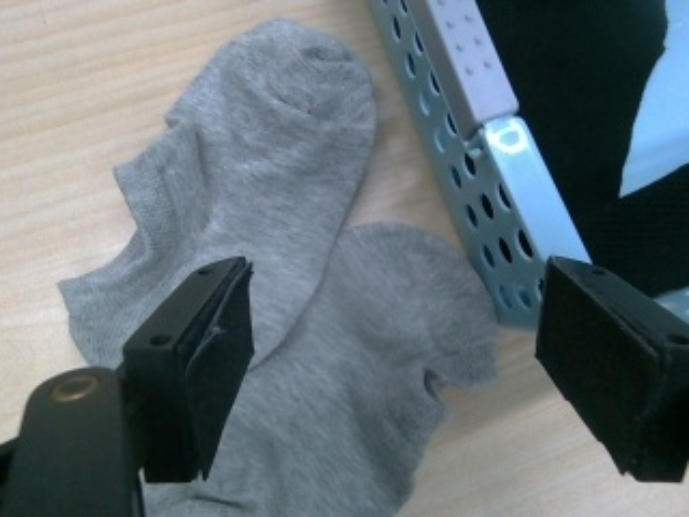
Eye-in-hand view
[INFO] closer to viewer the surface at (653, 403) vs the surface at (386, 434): the surface at (653, 403)
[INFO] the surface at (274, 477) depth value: 16.1 cm
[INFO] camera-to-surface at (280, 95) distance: 17.7 cm
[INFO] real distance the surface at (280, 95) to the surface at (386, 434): 13.0 cm
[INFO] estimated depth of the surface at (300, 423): 16.4 cm
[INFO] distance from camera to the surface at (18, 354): 16.6 cm
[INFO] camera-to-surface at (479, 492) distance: 17.5 cm
